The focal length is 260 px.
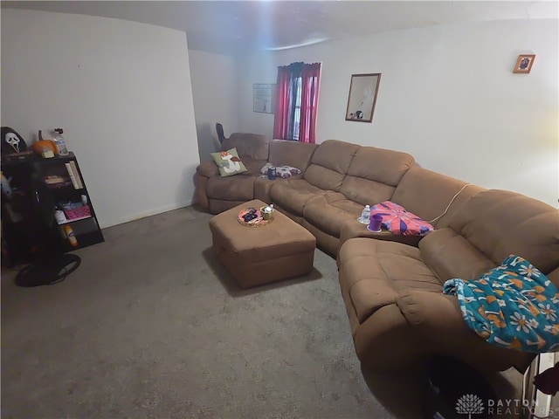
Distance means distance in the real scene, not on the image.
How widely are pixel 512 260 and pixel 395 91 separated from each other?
6.98 feet

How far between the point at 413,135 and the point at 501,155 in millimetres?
767

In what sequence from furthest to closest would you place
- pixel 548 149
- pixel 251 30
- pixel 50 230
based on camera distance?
pixel 251 30, pixel 50 230, pixel 548 149

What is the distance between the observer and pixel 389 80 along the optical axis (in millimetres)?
2822

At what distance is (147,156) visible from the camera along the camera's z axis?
311cm

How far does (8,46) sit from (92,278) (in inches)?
77.8

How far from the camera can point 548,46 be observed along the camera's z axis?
6.36 feet

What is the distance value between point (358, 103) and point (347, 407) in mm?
2952

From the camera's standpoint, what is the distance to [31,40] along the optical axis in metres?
2.20

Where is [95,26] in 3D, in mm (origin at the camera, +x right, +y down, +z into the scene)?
(-1711, -1703, 2459)

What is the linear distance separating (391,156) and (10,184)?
343 centimetres

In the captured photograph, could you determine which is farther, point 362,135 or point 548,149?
point 362,135

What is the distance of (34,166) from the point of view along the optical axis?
224cm

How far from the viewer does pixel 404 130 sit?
2.80 m

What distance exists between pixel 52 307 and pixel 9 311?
0.28 m

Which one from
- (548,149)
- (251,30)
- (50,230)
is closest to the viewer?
(548,149)

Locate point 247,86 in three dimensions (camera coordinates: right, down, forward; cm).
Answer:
(-57, -220, 473)

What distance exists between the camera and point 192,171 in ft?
11.7

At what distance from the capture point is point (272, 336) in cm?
168

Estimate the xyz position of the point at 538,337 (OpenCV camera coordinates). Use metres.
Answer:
(0.96, 0.47, 0.98)

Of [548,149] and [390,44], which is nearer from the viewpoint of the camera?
[548,149]

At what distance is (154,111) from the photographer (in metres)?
3.03

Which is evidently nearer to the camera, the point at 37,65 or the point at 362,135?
the point at 37,65
